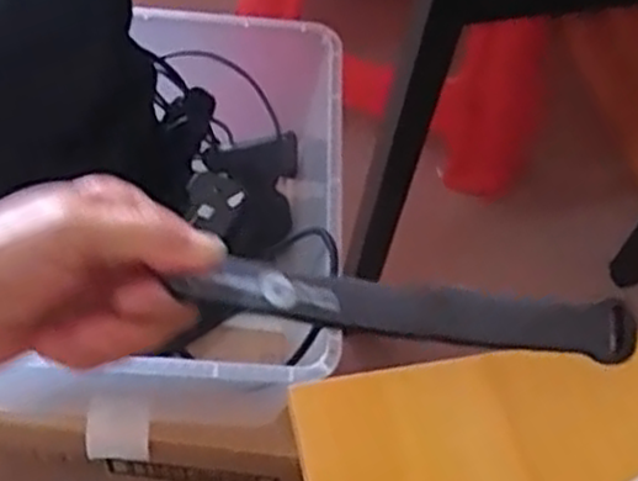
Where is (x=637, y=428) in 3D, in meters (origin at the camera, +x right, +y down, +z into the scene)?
(0.158, 0.093, 0.456)

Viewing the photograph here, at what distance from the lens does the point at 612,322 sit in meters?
0.376

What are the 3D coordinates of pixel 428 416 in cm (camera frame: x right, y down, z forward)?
(5.3, 8.5, 44.0)

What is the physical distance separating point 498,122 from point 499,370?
2.307 ft

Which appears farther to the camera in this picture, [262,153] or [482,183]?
[482,183]

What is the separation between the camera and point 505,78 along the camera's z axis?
1.087 m

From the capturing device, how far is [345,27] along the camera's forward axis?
1398mm

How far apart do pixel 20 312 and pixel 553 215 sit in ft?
3.076

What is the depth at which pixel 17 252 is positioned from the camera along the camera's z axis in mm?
283

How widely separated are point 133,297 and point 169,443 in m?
0.375

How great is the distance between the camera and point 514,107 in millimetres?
1104

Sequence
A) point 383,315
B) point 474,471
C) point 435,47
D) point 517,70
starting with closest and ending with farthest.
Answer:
point 383,315 < point 474,471 < point 435,47 < point 517,70

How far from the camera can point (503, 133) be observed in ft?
3.682

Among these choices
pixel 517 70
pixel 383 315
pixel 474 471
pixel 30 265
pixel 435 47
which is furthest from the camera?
pixel 517 70

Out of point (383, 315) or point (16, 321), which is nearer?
point (16, 321)

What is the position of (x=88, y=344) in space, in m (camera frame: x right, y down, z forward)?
(-0.080, 0.036, 0.309)

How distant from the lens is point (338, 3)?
1.378 meters

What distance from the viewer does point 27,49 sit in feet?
2.113

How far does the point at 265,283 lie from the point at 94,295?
0.061m

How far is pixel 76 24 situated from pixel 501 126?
0.618 m

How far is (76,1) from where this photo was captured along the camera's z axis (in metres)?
0.638

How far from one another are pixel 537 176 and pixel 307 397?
771 millimetres

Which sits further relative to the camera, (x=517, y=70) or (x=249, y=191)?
(x=517, y=70)
